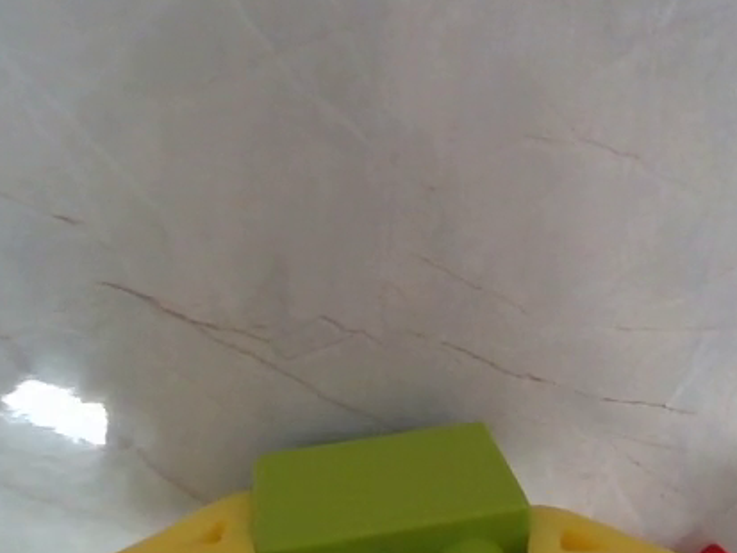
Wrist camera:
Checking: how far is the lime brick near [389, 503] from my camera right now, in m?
0.080 meters.
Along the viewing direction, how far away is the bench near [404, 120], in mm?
90 millimeters.
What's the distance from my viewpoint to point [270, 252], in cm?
9.2 centimeters.
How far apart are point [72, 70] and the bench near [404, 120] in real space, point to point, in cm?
4.0 centimeters.
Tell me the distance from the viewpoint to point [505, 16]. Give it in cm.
8.8 centimeters.
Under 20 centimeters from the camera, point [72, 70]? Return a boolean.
True
